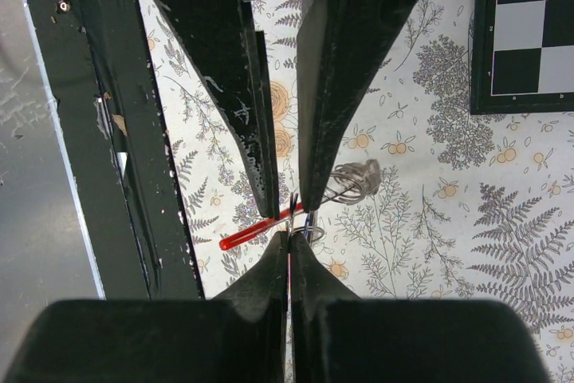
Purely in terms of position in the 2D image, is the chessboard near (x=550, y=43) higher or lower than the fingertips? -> Higher.
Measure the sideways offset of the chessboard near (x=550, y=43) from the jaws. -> 0.208 metres right.
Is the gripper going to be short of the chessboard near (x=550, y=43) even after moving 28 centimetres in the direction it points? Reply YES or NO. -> NO.
